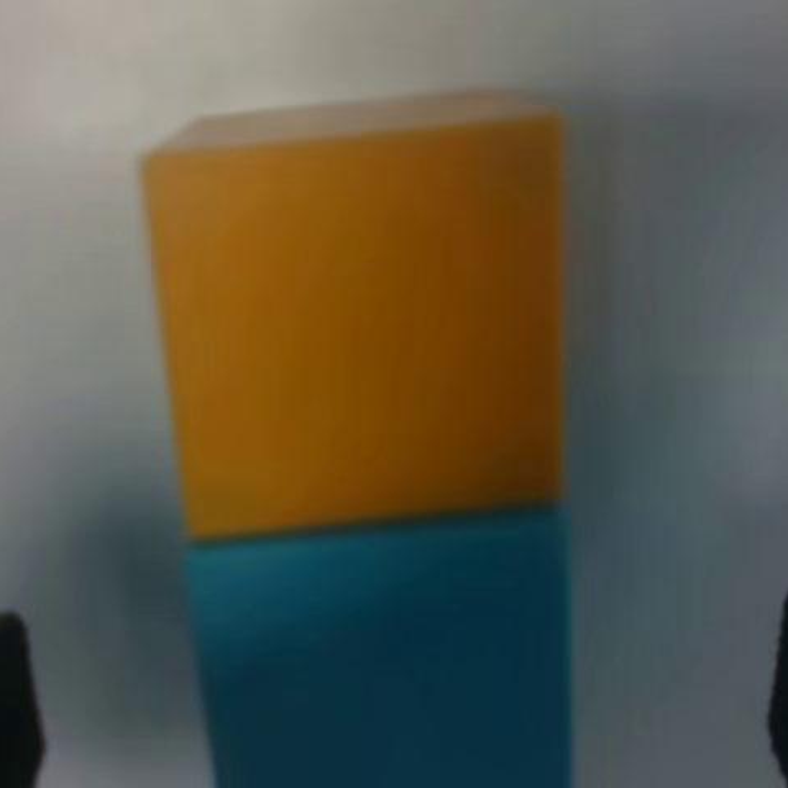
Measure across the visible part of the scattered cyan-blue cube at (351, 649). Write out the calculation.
Physical size ≈ 4.5 cm
Endpoints: (195, 652), (568, 646)
Size in pixels = √((568 - 195)² + (652 - 646)²) = 373 px
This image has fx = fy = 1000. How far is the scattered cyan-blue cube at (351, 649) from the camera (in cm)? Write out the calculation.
Distance = focal length · physical size / size in pixels = 1000 · 4.5 / 373 = 12.1 cm
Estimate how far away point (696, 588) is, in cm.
18.5
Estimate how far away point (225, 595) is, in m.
0.117
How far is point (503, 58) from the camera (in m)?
0.151
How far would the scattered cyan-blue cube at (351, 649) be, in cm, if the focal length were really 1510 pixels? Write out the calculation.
Distance = focal length · physical size / size in pixels = 1510 · 4.5 / 373 = 18.2 cm
